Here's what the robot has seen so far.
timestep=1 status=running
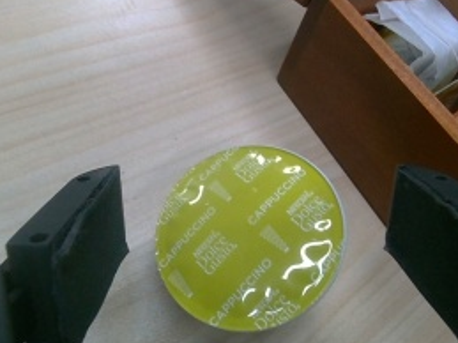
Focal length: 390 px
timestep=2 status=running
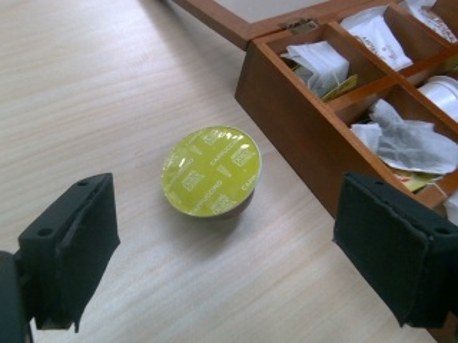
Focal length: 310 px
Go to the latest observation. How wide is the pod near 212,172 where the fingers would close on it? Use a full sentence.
Measured across, the pod near 212,172 comes to 5.2 cm.
